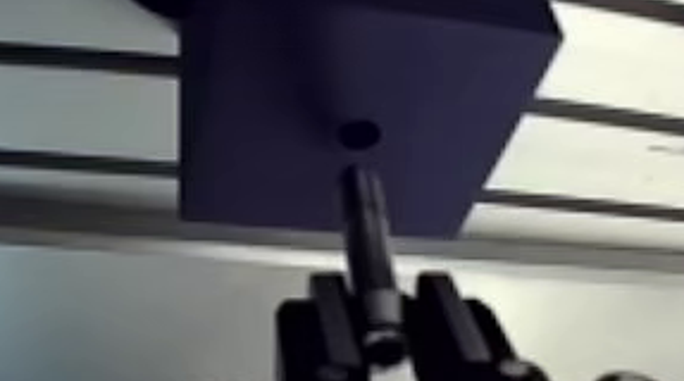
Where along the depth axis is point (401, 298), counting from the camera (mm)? 179 mm
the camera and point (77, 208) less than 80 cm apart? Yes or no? yes
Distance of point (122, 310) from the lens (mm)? 363 mm
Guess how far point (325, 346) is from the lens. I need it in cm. 14.8 cm
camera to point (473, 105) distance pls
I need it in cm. 20.5 cm
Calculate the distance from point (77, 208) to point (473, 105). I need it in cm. 17.6 cm
